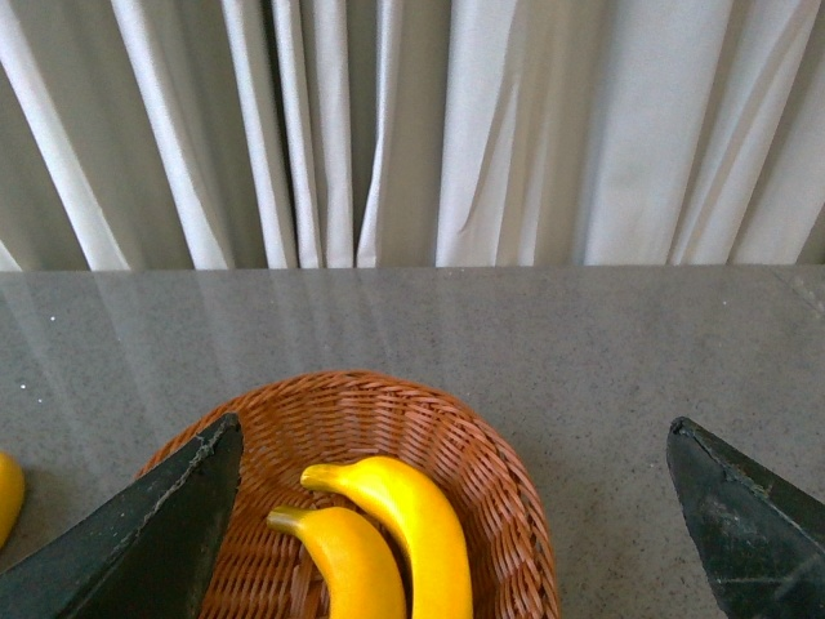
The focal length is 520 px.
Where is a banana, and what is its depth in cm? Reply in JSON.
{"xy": [351, 553], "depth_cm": 27.6}
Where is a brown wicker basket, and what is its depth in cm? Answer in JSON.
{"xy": [304, 419], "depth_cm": 36.9}
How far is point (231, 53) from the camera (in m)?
0.540
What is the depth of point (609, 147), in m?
0.558
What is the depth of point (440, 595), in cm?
25.1
